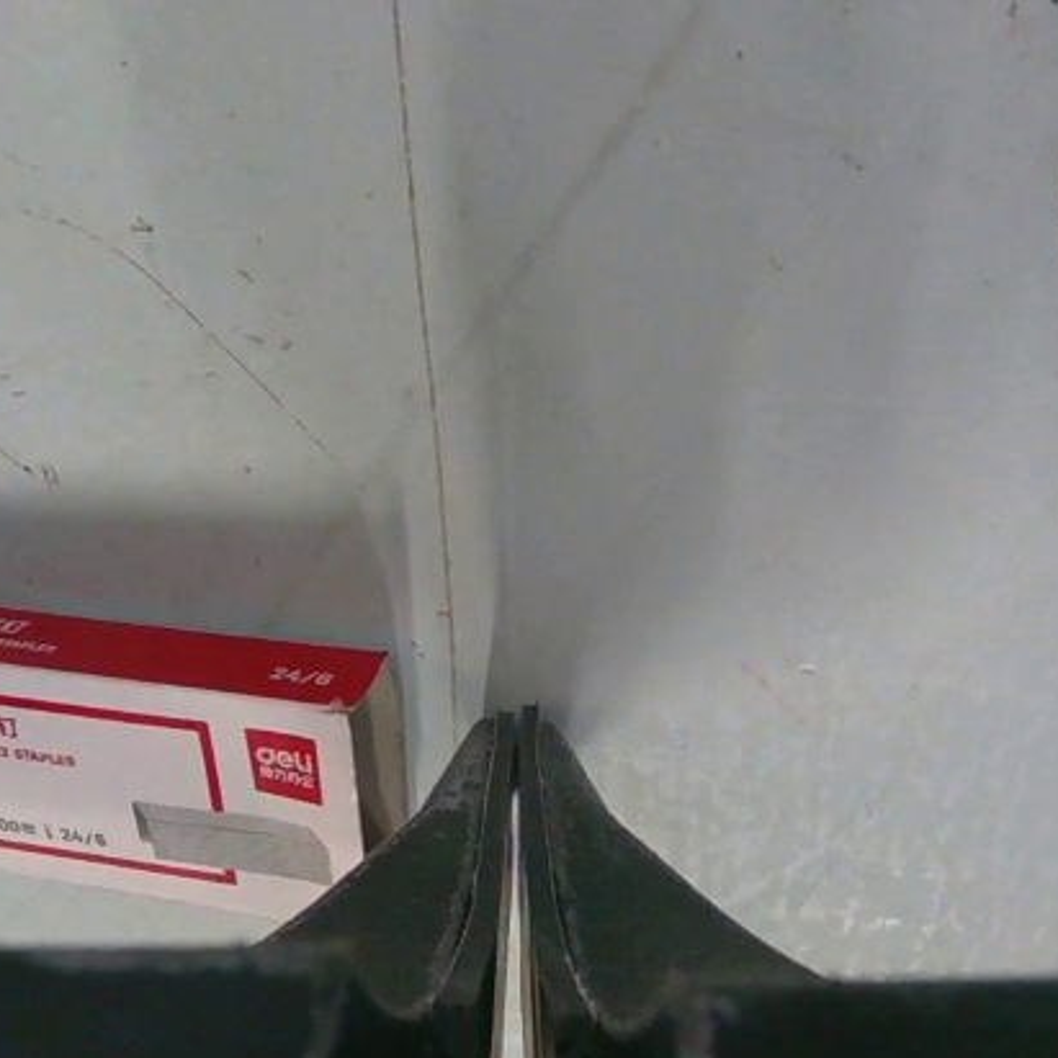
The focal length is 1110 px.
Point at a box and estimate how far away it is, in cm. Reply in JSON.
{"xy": [132, 758], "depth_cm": 14.6}
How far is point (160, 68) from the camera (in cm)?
12.0
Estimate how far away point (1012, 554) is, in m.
0.126
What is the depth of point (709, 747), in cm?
14.6
